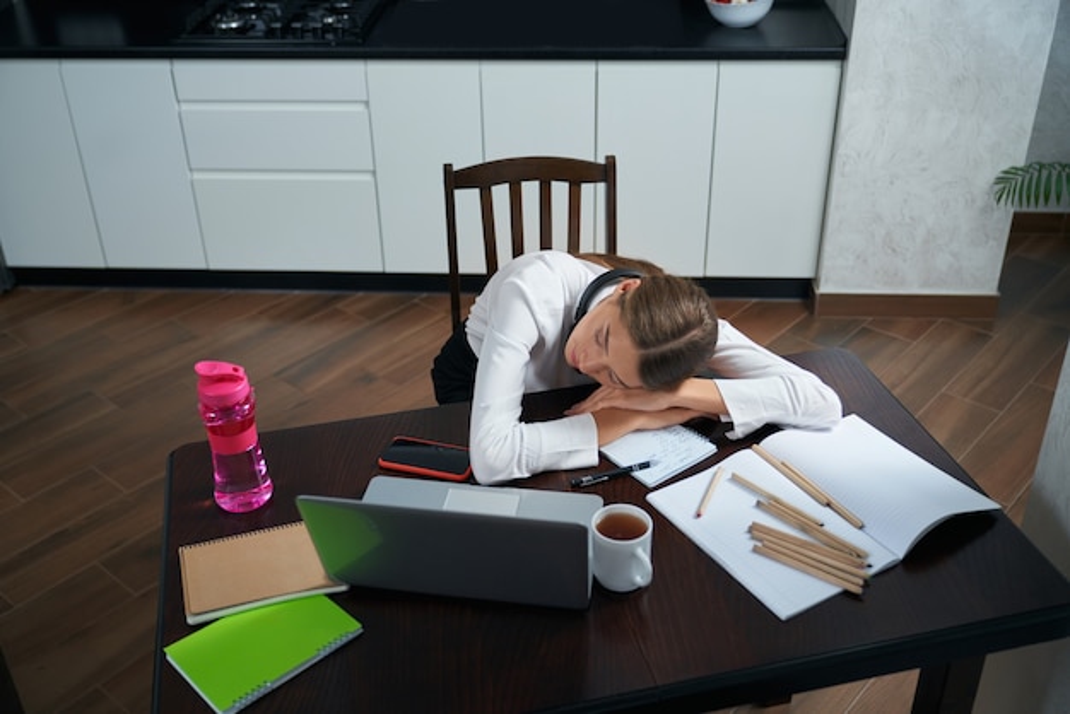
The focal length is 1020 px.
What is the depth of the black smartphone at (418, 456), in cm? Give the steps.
Opposite edges: (380, 452), (471, 469)
Physical size across the line of sight ≈ 15.0 cm
Size in pixels = √((471 − 380)² + (469 − 452)²) = 93 px
Depth = focal length × physical size / size in pixels = 1020 × 15.0 / 93 = 164.5 cm
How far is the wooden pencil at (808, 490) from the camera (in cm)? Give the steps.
Opposite edges: (753, 444), (862, 529)
Physical size across the line of sight ≈ 21.6 cm
Size in pixels = √((862 − 753)² + (529 − 444)²) = 138 px
Depth = focal length × physical size / size in pixels = 1020 × 21.6 / 138 = 159.7 cm
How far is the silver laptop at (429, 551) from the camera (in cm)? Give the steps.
Opposite edges: (304, 524), (593, 551)
Physical size across the line of sight ≈ 37.8 cm
Size in pixels = √((593 − 304)² + (551 − 524)²) = 290 px
Depth = focal length × physical size / size in pixels = 1020 × 37.8 / 290 = 133.0 cm
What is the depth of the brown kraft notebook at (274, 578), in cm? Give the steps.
Opposite edges: (186, 621), (347, 585)
Physical size across the line of sight ≈ 23.6 cm
Size in pixels = √((347 − 186)² + (621 − 585)²) = 165 px
Depth = focal length × physical size / size in pixels = 1020 × 23.6 / 165 = 145.9 cm
